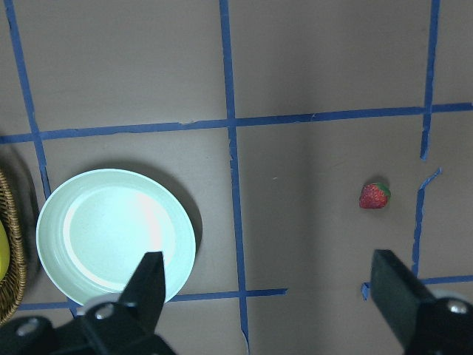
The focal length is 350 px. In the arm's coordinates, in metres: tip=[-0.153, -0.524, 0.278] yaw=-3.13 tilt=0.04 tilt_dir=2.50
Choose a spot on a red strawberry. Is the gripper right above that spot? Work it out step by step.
Red strawberry: at (375, 196)
Spot straight below the gripper: (249, 156)
Offset right in the picture ≈ 0.149 m
Offset up in the picture ≈ -0.047 m
Picture right, in the arm's axes = (cos(yaw), sin(yaw)) = (cos(-3.13), sin(-3.13)) = (-1.000, -0.012)
Picture up, in the arm's axes = (-sin(yaw), cos(yaw)) = (0.012, -1.000)
Move = offset right × picture right + offset up × picture up = 0.149 × (-1.000, -0.012) + (-0.047) × (0.012, -1.000) = (-0.150, 0.045) m
New position = tip + move = (-0.153, -0.524) + (-0.150, 0.045) = (-0.303, -0.479) m
Length of the move = √((-0.150)² + 0.045²) = 0.157 m
Lined up (within 0.02 m)? 0.157 ≥ 0.02, so no
